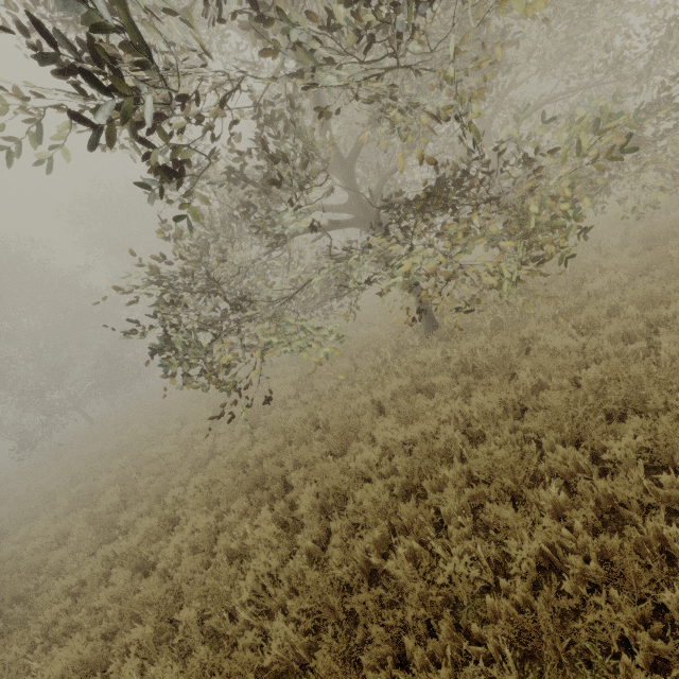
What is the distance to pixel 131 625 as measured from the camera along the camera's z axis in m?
5.14

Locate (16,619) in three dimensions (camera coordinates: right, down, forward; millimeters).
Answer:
(-6531, 5651, 6863)

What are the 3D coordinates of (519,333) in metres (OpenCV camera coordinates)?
(4.31, -0.14, 8.14)

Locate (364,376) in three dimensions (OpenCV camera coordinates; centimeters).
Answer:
(69, 101, 936)

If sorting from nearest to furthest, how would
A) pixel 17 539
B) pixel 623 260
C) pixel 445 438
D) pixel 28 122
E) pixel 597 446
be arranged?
1. pixel 28 122
2. pixel 597 446
3. pixel 445 438
4. pixel 623 260
5. pixel 17 539

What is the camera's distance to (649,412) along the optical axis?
434cm

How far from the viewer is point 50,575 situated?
26.4 ft

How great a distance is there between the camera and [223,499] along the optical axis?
7.23 m

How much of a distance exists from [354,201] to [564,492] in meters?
8.12

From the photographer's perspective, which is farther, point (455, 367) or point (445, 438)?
point (455, 367)

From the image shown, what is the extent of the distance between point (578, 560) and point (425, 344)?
6.37 m

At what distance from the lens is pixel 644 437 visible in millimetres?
4047

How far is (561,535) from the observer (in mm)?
3535

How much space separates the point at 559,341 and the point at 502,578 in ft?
13.7

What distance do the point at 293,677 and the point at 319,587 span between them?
87 centimetres

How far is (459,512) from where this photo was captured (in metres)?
4.53

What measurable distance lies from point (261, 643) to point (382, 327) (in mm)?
10774

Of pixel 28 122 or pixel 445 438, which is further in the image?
pixel 445 438

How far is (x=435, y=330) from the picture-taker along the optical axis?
33.2 feet

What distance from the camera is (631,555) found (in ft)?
9.89

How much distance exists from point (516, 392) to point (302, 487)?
14.1 ft

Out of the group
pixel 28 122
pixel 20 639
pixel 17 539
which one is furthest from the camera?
pixel 17 539

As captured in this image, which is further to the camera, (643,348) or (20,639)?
(20,639)
